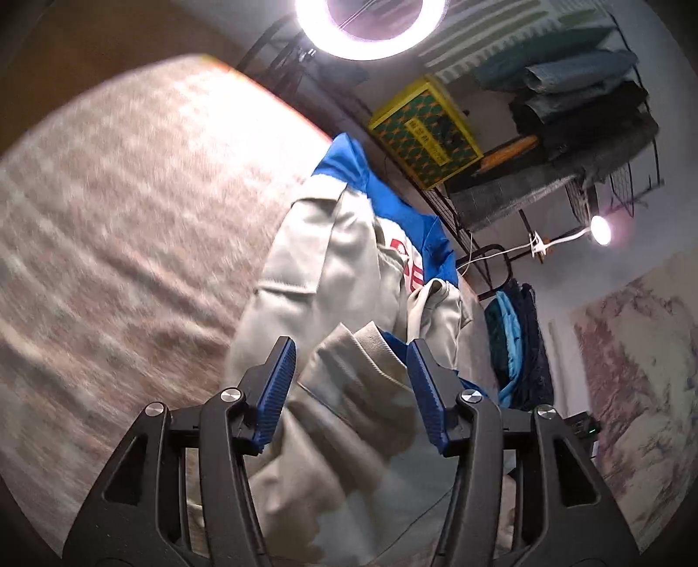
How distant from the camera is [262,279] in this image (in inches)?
7.68

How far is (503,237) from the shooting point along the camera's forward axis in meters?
1.499

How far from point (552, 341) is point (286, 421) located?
1.502 m

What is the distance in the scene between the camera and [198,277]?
0.574 ft

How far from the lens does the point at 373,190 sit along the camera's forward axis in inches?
16.19

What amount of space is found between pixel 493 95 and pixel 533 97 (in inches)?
12.64

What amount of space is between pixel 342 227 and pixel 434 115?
73.1cm

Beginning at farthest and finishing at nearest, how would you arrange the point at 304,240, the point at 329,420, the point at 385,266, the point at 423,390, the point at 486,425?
the point at 385,266, the point at 304,240, the point at 329,420, the point at 423,390, the point at 486,425

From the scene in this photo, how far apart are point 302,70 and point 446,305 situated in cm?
48.1

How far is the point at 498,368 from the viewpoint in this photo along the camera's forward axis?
21.19 inches

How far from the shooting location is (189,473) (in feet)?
0.365

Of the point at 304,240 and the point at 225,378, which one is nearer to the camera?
the point at 225,378

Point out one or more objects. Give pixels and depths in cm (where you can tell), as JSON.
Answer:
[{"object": "yellow-green box", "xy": [423, 130], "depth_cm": 77.5}, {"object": "ring light", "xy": [371, 22]}, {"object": "beige checked bed cover", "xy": [130, 227], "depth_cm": 14.9}]

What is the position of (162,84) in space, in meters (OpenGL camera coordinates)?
(-0.228, 0.234, -0.201)

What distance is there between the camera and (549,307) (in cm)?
123.2

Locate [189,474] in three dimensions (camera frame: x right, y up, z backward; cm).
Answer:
(-10.1, -12.4, -11.1)

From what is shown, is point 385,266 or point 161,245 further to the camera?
point 385,266

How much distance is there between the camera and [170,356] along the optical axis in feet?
0.460
